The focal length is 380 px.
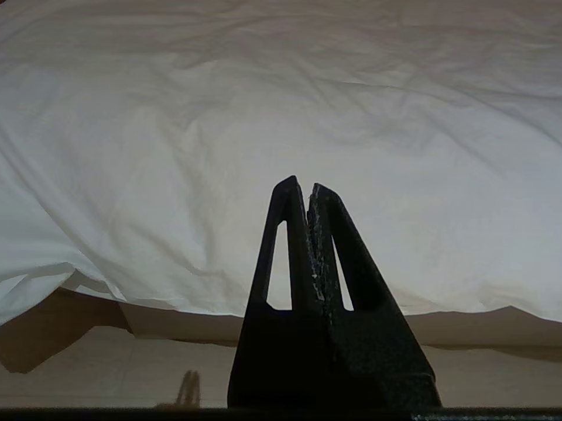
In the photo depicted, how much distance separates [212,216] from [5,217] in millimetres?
233

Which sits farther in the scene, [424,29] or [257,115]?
[424,29]

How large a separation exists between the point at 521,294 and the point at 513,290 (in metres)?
0.021

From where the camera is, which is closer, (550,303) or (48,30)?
(550,303)

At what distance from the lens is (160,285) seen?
471 millimetres

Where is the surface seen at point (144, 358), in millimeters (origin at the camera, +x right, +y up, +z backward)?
(-289, -314, -796)

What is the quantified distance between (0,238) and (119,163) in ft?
0.527

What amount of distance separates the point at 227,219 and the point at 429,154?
23.9 cm

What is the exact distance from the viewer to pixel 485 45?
56.2 cm

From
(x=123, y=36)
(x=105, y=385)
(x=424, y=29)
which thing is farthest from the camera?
(x=105, y=385)

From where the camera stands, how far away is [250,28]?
594 mm

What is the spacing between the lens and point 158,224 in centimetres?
43.9

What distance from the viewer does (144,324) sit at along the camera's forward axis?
0.787 meters

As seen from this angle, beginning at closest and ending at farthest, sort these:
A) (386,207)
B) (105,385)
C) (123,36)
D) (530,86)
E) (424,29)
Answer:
1. (386,207)
2. (530,86)
3. (123,36)
4. (424,29)
5. (105,385)

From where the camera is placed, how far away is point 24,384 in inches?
29.63

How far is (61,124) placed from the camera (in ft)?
1.420

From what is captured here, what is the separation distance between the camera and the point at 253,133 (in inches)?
16.99

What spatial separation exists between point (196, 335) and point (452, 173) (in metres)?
0.614

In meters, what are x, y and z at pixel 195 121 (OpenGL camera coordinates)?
(-0.100, 0.103, -0.440)

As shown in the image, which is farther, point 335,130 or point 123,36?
point 123,36

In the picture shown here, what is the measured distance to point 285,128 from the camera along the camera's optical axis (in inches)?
16.93

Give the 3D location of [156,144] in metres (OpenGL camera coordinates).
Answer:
(-0.144, 0.076, -0.434)

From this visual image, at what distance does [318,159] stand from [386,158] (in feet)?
0.245
